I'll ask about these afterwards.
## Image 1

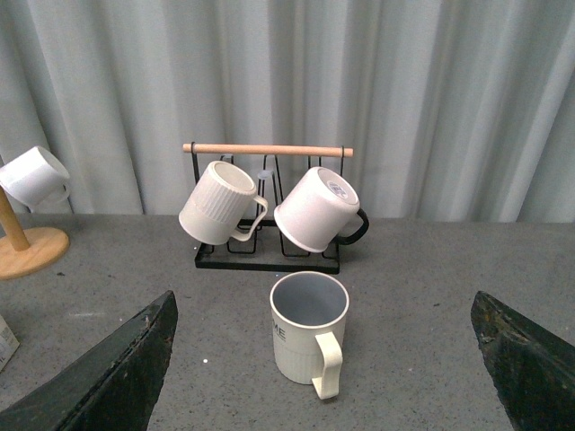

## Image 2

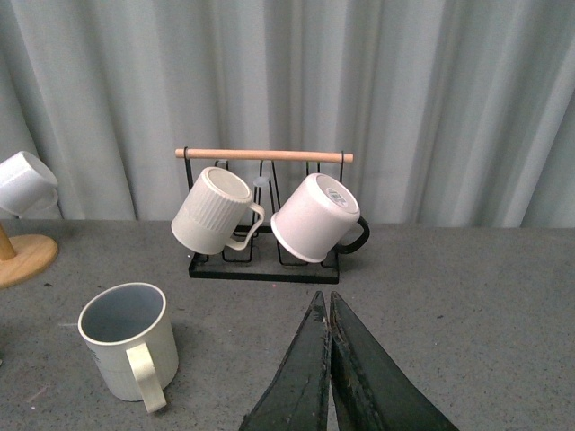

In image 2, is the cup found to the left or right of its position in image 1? left
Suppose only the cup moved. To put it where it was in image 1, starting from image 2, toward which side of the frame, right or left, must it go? right
